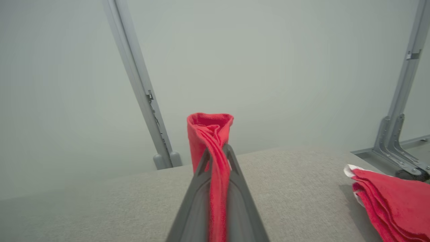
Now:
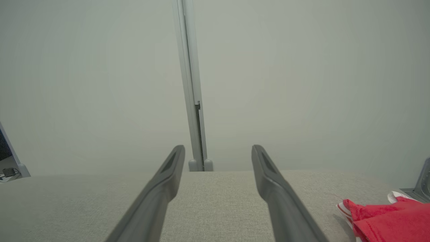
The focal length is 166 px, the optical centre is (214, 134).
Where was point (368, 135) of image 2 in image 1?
[327, 103]
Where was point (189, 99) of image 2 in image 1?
[138, 90]
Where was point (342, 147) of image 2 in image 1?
[304, 118]
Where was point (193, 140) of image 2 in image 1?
[153, 134]
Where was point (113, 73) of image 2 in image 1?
[40, 71]
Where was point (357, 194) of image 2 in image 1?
[315, 170]
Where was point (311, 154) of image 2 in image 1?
[276, 130]
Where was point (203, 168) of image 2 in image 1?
[170, 163]
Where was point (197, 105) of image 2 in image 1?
[149, 95]
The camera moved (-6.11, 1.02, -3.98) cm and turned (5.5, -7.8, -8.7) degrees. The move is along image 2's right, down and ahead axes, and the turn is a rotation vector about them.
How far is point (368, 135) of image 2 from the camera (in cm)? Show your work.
In image 1: (327, 103)
Lens distortion: too large to triangulate
Depth ≈ 62.9 cm
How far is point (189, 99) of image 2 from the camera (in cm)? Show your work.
In image 1: (138, 90)
Lens distortion: small
Corrected for the turn = (138, 90) rotated by (-5.5, 7.8, 8.7) degrees = (171, 100)
Shift in x = 171 - 189 = -18 px
Pixels from centre = 171 - 214 = -43 px
Depth = (focal length × move right - pixels from centre × move ahead) / shift = (166 × (-6.11) - (-43) × (-3.98)) / (-18) = (-1014.26 - 171.14) / (-18) = -1185.4 / (-18) = 65.9 cm
